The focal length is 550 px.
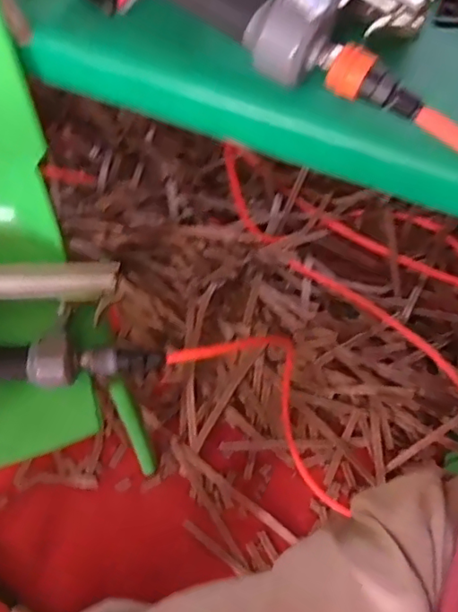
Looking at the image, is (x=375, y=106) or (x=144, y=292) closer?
(x=375, y=106)

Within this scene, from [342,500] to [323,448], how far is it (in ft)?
0.282

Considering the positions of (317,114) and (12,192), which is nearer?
(317,114)

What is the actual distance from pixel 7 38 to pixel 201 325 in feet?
1.558

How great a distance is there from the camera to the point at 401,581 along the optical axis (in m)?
0.352

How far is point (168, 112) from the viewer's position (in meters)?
0.475

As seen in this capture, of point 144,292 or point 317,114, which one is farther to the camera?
point 144,292

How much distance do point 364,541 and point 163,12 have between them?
0.417 meters

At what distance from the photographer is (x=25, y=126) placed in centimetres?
50.6

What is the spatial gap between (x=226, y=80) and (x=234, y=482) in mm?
533

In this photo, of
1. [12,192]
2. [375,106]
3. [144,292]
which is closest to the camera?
[375,106]

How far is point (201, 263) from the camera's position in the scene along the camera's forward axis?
879mm

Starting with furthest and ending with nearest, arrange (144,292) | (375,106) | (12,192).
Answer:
(144,292) > (12,192) > (375,106)

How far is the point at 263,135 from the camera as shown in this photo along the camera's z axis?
459 millimetres

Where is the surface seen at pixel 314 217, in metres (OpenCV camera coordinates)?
(0.134, -0.132, 0.968)

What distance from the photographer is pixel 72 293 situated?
0.560 metres

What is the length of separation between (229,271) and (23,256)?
35.3 centimetres

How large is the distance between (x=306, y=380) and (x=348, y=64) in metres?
0.499

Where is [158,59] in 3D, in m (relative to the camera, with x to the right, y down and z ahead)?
(-0.058, -0.180, 0.456)

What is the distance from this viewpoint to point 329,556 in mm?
367

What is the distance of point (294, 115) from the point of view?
1.450 ft

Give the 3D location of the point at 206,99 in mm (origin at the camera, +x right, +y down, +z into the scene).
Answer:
(-21, -150, 454)

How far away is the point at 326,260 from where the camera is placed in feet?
3.119
